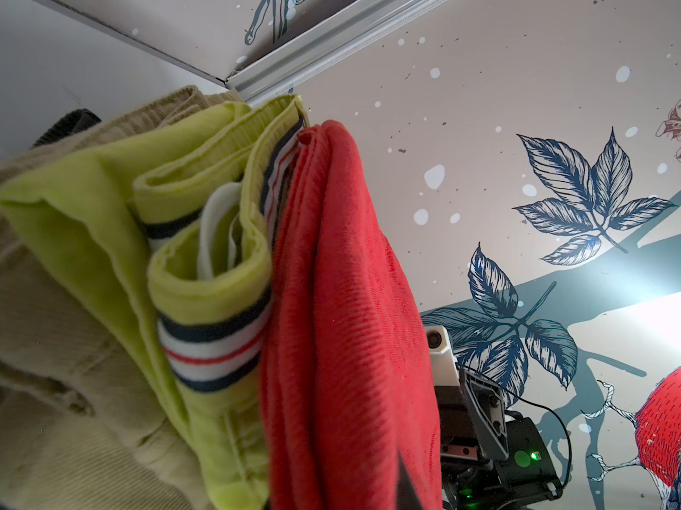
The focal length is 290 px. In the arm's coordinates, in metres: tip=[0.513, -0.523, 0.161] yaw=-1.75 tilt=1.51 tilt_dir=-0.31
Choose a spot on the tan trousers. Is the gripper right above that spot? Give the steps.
Tan trousers: at (13, 313)
Going straight down, the gripper lands at: (178, 459)
Offset right in the picture ~ -0.074 m
Offset up in the picture ~ -0.001 m
Picture right, in the arm's axes = (cos(yaw), sin(yaw)) = (cos(-1.75), sin(-1.75)) = (-0.178, -0.984)
Picture up, in the arm's axes = (-sin(yaw), cos(yaw)) = (0.984, -0.178)
Move = offset right * picture right + offset up * picture up = -0.074 * (-0.178, -0.984) + (-0.001) * (0.984, -0.178) = (0.012, 0.073) m
Goal = tip + move = (0.513, -0.523) + (0.012, 0.073) = (0.525, -0.450) m
Length of the move = sqrt(0.012**2 + 0.073**2) = 0.074 m
Lined up (within 0.02 m)? 0.074 >= 0.02, so no
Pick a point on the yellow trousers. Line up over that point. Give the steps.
Yellow trousers: at (103, 232)
Going straight down, the gripper lands at: (178, 459)
Offset right in the picture ~ -0.077 m
Offset up in the picture ~ 0.017 m
Picture right, in the arm's axes = (cos(yaw), sin(yaw)) = (cos(-1.75), sin(-1.75)) = (-0.178, -0.984)
Picture up, in the arm's axes = (-sin(yaw), cos(yaw)) = (0.984, -0.178)
Move = offset right * picture right + offset up * picture up = -0.077 * (-0.178, -0.984) + 0.017 * (0.984, -0.178) = (0.030, 0.073) m
Goal = tip + move = (0.513, -0.523) + (0.030, 0.073) = (0.543, -0.450) m
Length of the move = sqrt(0.030**2 + 0.073**2) = 0.079 m
Lined up before moving (within 0.02 m)? 0.079 >= 0.02, so no
